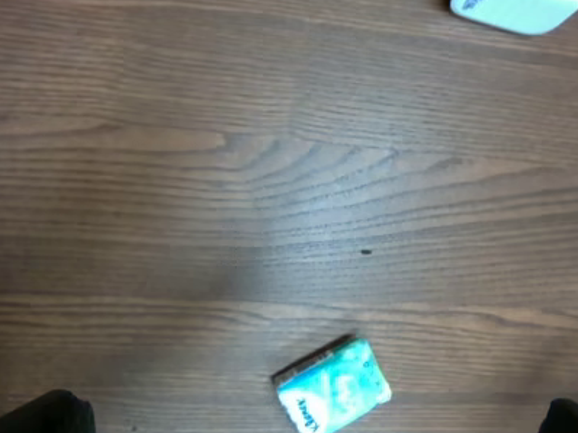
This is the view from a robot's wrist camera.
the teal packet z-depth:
34.1cm.
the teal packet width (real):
7.3cm.
